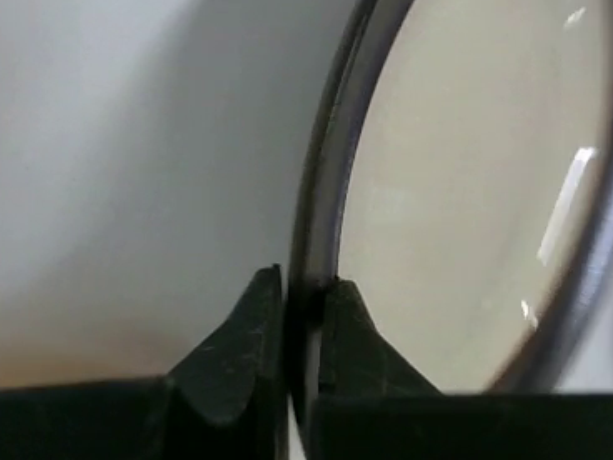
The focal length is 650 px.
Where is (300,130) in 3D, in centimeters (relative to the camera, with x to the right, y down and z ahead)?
(-0.2, -3.5, 23.0)

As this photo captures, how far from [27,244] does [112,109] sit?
5.3 cm

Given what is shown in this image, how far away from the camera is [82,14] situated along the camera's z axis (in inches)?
7.79

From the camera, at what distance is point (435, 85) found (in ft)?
0.763

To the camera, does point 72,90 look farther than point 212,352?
Yes

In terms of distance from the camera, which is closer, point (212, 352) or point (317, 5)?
point (212, 352)

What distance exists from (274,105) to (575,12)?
0.118 m

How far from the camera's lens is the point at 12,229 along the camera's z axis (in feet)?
0.714

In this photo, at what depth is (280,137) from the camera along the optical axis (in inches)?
9.03

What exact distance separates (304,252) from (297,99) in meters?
0.106

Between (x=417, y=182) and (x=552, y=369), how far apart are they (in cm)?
11.2

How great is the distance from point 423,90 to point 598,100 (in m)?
0.080

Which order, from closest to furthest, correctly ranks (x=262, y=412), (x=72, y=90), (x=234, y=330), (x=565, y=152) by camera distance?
(x=262, y=412)
(x=234, y=330)
(x=72, y=90)
(x=565, y=152)

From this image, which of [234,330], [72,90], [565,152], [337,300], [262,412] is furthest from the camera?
[565,152]

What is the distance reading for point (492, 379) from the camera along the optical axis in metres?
0.285

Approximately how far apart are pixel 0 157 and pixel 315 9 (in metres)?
0.110

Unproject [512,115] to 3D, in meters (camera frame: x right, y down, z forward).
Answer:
(0.080, -0.045, 0.249)

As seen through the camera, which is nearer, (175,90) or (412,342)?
(175,90)

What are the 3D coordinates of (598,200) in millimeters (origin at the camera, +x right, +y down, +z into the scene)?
(126, -13, 272)

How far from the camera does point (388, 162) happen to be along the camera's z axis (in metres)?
0.238

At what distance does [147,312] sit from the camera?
242 millimetres

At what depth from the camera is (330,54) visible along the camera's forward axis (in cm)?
22.1

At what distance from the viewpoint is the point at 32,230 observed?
220 mm
